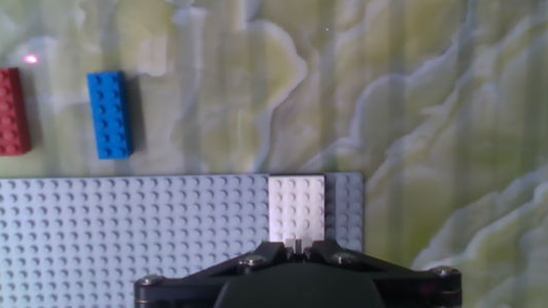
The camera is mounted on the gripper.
<question>Turn this photo 90° to the right: does the blue brick at <107, 93> end up above or below the red block at <3, 103>?</question>
<answer>Below.</answer>
<question>Working right-to-left across the frame, which of the red block at <3, 103> and the blue brick at <107, 93> gets handled last, the red block at <3, 103> or the blue brick at <107, 93>?</question>
<answer>The red block.</answer>
